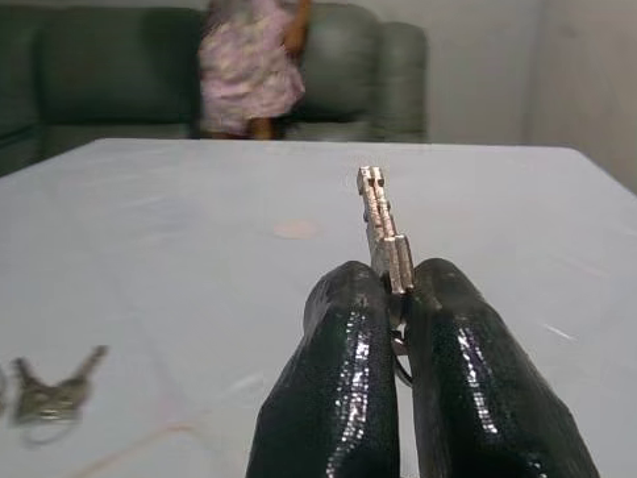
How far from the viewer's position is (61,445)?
24.0 cm

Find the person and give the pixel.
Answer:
(248, 38)

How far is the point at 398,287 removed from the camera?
0.310 ft

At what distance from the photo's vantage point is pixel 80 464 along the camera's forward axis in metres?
0.230

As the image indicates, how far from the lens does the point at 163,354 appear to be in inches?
11.84

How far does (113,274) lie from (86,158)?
53.6 centimetres

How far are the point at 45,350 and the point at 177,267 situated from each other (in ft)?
0.388

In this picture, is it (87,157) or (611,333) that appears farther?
(87,157)

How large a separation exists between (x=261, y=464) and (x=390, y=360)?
22mm

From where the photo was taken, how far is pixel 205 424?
0.247 m

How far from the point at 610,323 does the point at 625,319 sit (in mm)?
12

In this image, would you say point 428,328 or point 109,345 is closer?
point 428,328

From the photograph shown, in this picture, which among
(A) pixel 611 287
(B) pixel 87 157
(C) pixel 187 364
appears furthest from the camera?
(B) pixel 87 157

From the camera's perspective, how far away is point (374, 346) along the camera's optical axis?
0.070m

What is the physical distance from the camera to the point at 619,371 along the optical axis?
0.273m

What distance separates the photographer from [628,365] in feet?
0.914

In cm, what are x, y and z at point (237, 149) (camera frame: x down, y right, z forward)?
(-14.2, -12.9, 87.0)

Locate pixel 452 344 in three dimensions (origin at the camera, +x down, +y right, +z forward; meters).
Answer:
(0.014, 0.018, 0.070)
